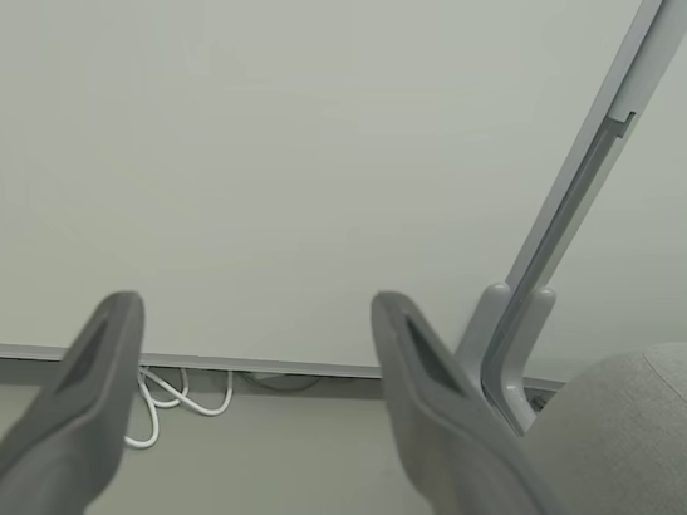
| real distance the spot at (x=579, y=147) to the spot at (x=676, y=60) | 147 millimeters |
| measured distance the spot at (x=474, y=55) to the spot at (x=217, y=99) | 289 millimeters |
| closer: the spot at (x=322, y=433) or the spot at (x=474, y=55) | The spot at (x=474, y=55) |
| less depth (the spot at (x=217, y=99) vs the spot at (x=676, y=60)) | The spot at (x=217, y=99) |
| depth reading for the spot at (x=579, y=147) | 805 millimeters |
